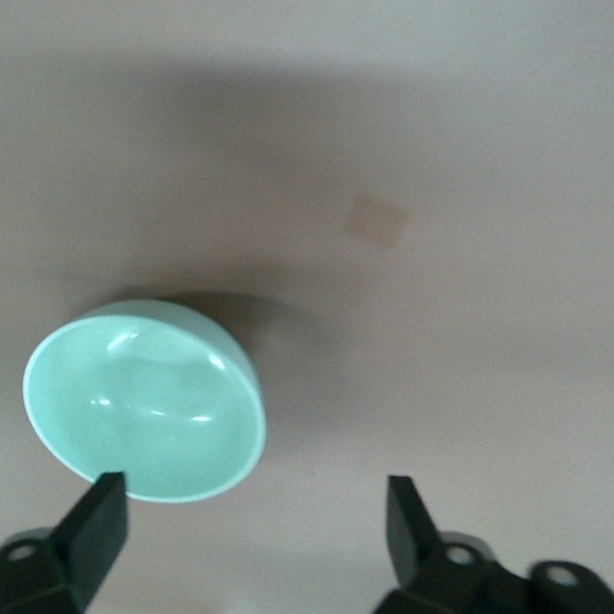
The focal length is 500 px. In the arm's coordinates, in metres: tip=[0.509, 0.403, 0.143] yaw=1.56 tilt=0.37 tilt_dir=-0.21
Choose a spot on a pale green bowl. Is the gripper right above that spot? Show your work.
Pale green bowl: pixel (141, 389)
Where the gripper would land: (290, 298)
Gap right in the image ≈ -0.096 m
Gap up in the image ≈ -0.065 m
Image right, in the arm's axes = (cos(yaw), sin(yaw)) = (cos(1.56), sin(1.56)) = (0.011, 1.000)
Image up, in the arm's axes = (-sin(yaw), cos(yaw)) = (-1.000, 0.011)
Move = gap right × image right + gap up × image up = -0.096 × (0.011, 1.000) + (-0.065) × (-1.000, 0.011) = (0.064, -0.097) m
Goal = tip + move = (0.509, 0.403) + (0.064, -0.097) = (0.573, 0.306) m
Distance to move = √(0.064² + (-0.097)²) = 0.116 m
Lined up (within 0.02 m)? 0.116 ≥ 0.02, so no
